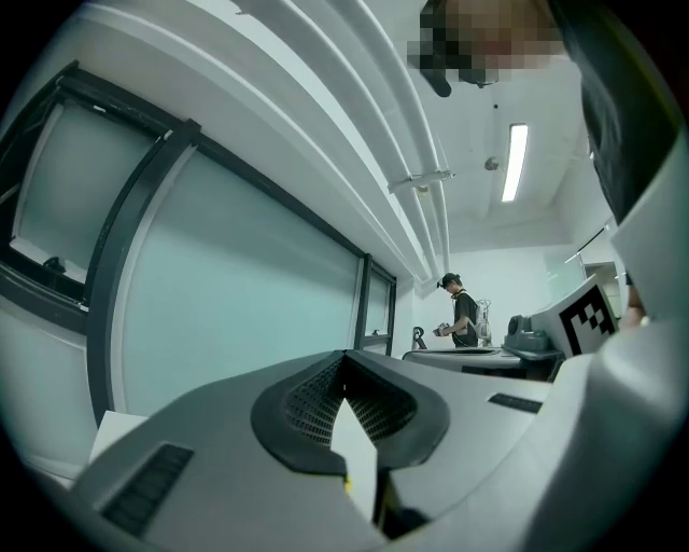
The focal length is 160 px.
1. point x=352, y=276 vs point x=282, y=139, which is further away
Point x=352, y=276 is farther.
2. Report the point-to-point distance between point x=381, y=207 and point x=357, y=214.
Best guess: 0.295m.
3. quick check: point x=381, y=207 or point x=251, y=201 closer to cam?
Point x=251, y=201.
